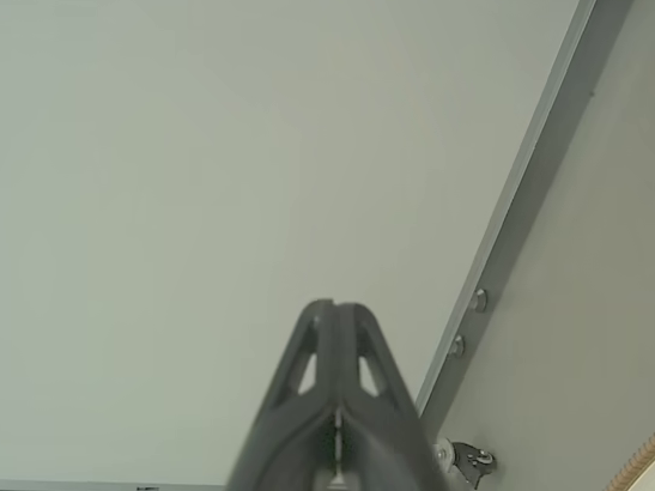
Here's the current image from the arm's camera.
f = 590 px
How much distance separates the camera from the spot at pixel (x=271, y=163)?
about 27.7 inches
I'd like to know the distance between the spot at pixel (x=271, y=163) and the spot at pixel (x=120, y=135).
about 6.8 inches
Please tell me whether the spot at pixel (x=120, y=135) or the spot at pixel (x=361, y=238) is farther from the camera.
the spot at pixel (x=361, y=238)
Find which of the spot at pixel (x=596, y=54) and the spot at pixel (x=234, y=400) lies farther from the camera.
the spot at pixel (x=234, y=400)
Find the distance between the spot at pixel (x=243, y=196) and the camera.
about 28.3 inches
